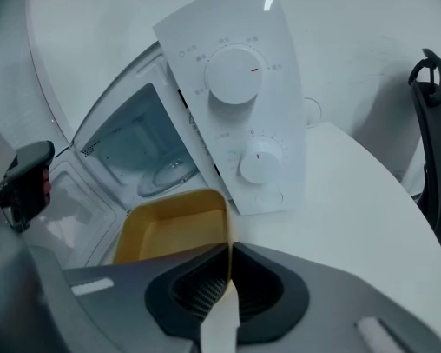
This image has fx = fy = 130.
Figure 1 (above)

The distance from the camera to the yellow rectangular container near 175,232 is 15.6 cm.
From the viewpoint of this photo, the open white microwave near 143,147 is 43.5 cm away.
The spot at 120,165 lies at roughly 35.2 cm from the camera.
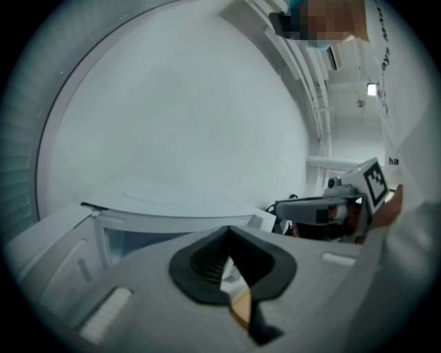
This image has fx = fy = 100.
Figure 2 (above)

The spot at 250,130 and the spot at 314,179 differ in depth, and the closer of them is the spot at 250,130.
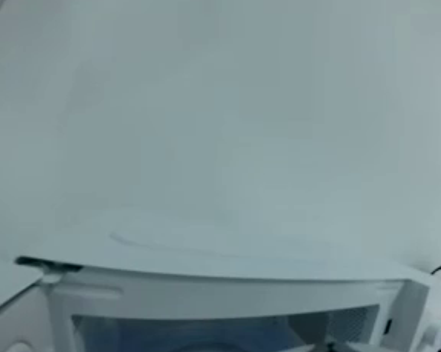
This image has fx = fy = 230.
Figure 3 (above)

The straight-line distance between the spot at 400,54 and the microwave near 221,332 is 99.0 cm.
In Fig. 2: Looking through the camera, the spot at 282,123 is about 108.6 cm away.
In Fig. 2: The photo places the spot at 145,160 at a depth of 36.2 cm.
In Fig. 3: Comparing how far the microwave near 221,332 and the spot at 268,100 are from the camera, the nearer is the microwave near 221,332.
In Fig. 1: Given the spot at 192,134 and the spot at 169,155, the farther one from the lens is the spot at 169,155.
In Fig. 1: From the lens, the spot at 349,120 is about 33.2 cm away.
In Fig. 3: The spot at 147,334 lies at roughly 33.2 cm from the camera.
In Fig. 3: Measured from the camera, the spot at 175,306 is 14.6 cm away.
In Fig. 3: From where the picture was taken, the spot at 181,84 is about 47.2 cm away.
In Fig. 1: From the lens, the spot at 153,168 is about 42.5 cm away.
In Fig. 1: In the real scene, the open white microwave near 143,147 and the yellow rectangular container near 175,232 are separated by 39.3 cm, point to point.
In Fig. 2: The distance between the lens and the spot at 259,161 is 85.3 cm.
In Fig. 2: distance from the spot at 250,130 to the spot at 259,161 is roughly 27.4 cm
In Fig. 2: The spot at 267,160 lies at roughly 92.9 cm from the camera.
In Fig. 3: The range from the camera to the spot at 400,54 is 63.4 cm.
